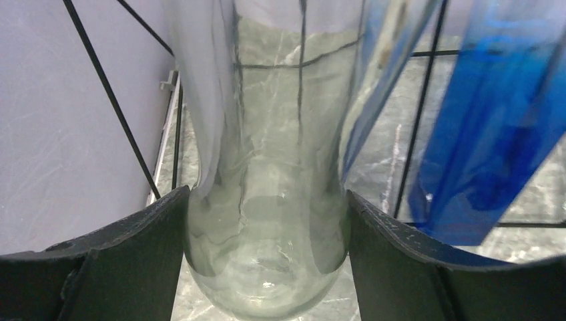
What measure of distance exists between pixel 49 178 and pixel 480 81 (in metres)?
0.341

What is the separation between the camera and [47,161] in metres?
0.239

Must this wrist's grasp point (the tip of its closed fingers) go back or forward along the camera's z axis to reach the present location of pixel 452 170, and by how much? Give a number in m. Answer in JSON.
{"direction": "forward", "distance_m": 0.079}

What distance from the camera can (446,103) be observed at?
0.224 meters

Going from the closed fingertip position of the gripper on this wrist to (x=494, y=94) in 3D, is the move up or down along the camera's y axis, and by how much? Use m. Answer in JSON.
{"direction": "up", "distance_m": 0.060}

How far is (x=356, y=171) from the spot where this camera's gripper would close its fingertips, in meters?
0.208

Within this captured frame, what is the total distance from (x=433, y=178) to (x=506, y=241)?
0.137 m

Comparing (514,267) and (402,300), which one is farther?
(402,300)

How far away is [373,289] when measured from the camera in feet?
0.324

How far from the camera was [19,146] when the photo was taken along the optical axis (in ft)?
0.709

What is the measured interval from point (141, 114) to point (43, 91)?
0.118 m

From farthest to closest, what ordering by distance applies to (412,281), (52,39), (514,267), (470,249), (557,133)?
1. (470,249)
2. (52,39)
3. (557,133)
4. (412,281)
5. (514,267)

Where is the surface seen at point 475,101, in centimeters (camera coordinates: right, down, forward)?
(13.2, -4.1, 19.5)

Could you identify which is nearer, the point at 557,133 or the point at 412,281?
the point at 412,281

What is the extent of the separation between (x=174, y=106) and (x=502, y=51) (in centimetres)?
33.8

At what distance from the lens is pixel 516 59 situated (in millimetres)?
169

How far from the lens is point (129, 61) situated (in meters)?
0.314

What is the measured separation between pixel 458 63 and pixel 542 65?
0.046m

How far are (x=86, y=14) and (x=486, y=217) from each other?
15.56 inches

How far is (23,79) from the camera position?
21.2 cm

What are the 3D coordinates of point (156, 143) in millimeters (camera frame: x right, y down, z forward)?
(-165, -25, 378)

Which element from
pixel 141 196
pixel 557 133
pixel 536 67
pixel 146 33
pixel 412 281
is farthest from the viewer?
pixel 141 196

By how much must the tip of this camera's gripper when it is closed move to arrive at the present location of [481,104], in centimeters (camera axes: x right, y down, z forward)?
(13.9, -5.6, 4.1)

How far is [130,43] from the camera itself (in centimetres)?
31.1

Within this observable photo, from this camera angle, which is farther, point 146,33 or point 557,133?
point 146,33

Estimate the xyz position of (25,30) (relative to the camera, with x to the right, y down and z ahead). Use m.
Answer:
(-0.189, -0.097, 0.209)

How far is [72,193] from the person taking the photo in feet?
0.877
